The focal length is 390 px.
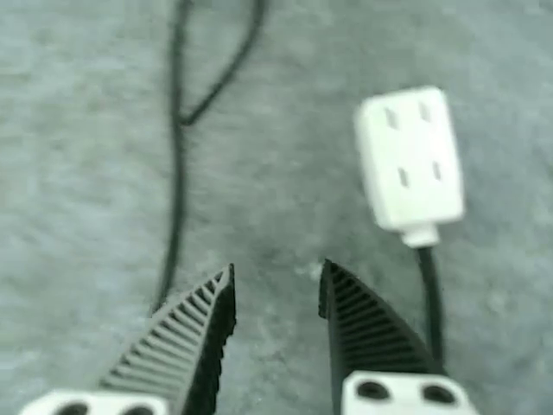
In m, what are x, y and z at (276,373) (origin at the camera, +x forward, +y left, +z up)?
(0.138, -0.003, -0.059)

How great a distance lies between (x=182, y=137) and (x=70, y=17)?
2.34 inches

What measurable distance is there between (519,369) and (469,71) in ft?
0.36

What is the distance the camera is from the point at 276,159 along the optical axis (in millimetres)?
139

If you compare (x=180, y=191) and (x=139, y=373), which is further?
(x=180, y=191)

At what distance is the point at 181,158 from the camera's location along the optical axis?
13.9 cm

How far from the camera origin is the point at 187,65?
0.14 metres

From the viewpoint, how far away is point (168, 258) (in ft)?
0.45

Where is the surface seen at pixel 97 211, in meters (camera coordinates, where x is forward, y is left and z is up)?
(0.138, 0.060, -0.003)

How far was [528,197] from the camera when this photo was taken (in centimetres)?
14.2

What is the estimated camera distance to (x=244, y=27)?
14.2 centimetres

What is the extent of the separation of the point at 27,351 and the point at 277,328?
8.7cm

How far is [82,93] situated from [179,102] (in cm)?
3.4

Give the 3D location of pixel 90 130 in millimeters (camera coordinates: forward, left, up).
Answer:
(139, 63, 26)

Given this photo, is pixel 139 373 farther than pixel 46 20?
No

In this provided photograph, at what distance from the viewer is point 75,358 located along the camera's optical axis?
0.447 ft

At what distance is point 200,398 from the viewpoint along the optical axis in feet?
0.28

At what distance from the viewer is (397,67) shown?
142mm

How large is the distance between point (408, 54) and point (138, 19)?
0.10m

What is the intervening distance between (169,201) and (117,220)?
0.063 ft
